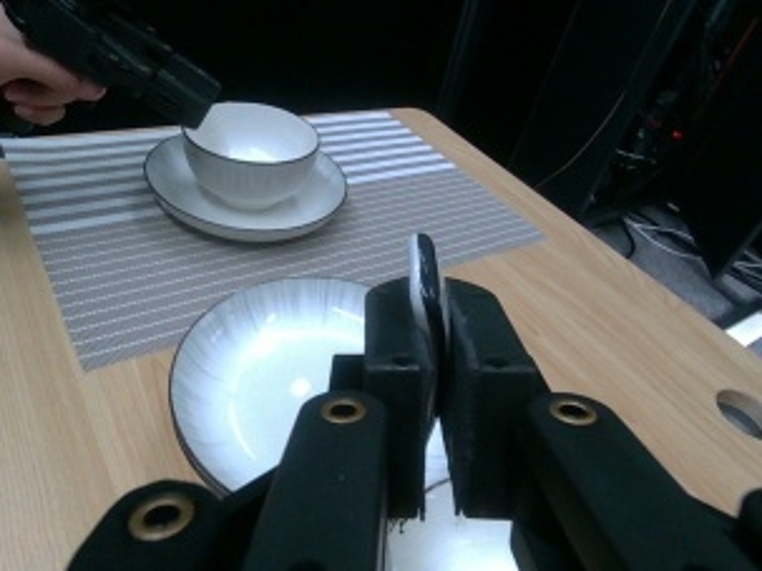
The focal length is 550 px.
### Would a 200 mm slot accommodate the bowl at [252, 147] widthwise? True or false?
true

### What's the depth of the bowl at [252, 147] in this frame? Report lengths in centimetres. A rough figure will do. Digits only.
51

